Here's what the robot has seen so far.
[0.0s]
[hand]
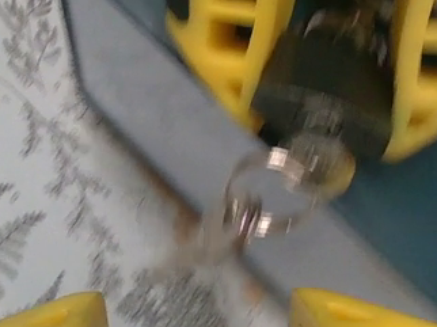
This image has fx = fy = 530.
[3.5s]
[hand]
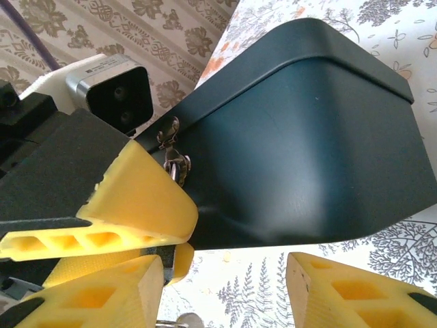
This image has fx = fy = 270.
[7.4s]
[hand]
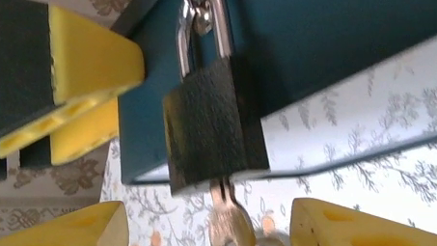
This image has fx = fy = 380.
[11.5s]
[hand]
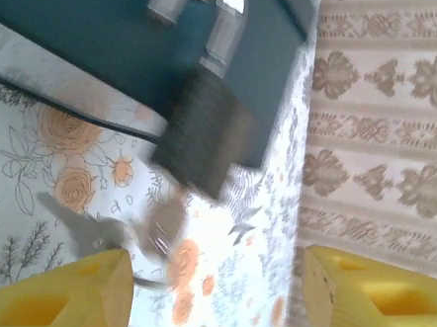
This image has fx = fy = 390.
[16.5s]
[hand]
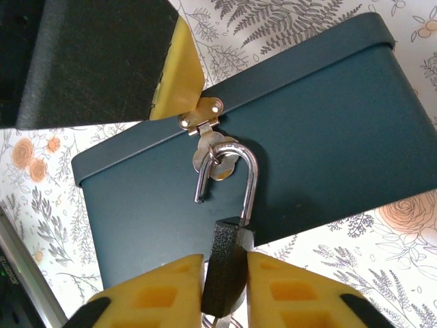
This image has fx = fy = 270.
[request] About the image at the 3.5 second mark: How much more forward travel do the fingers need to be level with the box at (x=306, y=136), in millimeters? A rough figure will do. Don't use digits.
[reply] nine millimetres
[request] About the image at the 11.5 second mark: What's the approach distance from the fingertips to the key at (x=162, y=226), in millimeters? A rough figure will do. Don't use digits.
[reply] one hundred seventy millimetres
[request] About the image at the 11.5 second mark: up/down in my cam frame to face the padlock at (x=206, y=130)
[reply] up
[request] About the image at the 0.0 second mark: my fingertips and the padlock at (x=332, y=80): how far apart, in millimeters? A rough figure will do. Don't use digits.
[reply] fifty-nine millimetres
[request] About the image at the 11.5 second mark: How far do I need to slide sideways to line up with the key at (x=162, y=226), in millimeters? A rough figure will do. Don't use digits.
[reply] left by forty millimetres
